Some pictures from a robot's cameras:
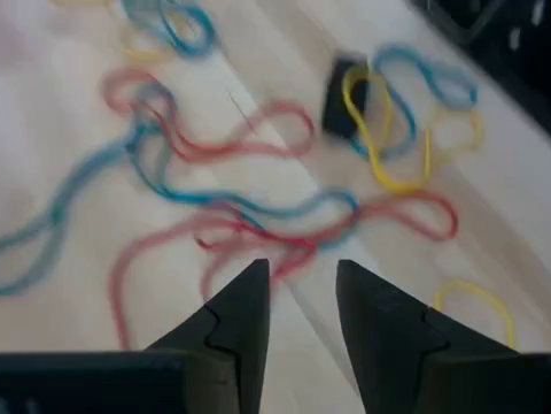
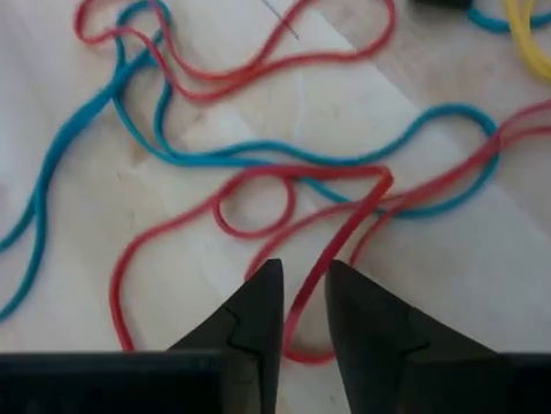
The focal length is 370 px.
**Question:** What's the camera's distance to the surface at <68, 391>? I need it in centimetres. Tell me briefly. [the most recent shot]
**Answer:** Around 3 cm.

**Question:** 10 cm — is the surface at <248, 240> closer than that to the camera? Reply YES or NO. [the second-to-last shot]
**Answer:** NO.

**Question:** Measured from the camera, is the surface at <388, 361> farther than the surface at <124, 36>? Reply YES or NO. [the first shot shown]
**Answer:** NO.

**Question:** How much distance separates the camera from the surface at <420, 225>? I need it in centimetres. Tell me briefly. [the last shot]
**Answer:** It's roughly 11 cm from the lens.

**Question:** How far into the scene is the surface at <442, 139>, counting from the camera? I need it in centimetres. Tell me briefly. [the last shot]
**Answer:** Looks like 12 cm.

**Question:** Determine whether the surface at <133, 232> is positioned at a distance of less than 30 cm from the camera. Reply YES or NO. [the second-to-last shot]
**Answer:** YES.

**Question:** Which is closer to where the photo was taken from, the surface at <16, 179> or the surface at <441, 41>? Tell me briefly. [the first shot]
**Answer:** It looks like the surface at <16, 179> is nearer.

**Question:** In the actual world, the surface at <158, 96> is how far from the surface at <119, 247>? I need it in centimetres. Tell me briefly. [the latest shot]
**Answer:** It comes to 6 cm.

